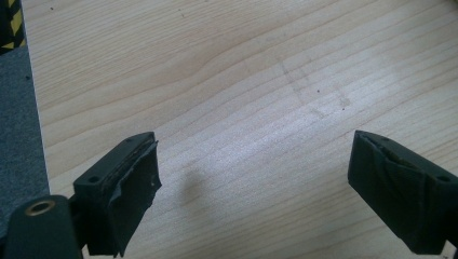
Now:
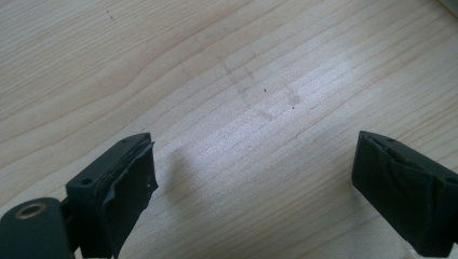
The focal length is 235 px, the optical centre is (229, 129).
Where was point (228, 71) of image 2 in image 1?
[285, 71]
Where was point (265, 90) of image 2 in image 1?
[318, 91]
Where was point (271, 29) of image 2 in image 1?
[327, 39]
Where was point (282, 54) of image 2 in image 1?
[335, 61]
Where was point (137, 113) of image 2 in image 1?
[201, 100]
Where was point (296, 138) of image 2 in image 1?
[345, 136]
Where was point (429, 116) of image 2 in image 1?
out of view
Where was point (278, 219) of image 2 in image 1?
[324, 206]
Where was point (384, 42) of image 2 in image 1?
[431, 59]
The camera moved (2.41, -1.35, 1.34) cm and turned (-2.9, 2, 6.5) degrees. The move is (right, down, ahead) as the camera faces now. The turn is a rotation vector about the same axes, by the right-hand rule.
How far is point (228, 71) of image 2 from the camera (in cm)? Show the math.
In image 1: (285, 71)
Lens distortion: small
Corrected for the turn = (285, 71) rotated by (2.9, -2, -6.5) degrees = (270, 53)
Parallax in x = 270 - 228 = 42 px
Pixels from centre = 270 - 229 = 41 px
Depth = (focal length · move right - pixels from centre · move ahead) / parallax = (235 · 2.41 - 41 · 1.34) / 42 = (566.35 - 54.94) / 42 = 511.41 / 42 = 12.2 cm
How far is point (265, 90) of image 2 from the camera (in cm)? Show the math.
In image 1: (318, 91)
Lens distortion: small
Corrected for the turn = (318, 91) rotated by (2.9, -2, -6.5) degrees = (304, 70)
Parallax in x = 304 - 265 = 39 px
Pixels from centre = 304 - 229 = 75 px
Depth = (focal length · move right - pixels from centre · move ahead) / parallax = (235 · 2.41 - 75 · 1.34) / 39 = (566.35 - 100.5) / 39 = 465.85 / 39 = 11.9 cm
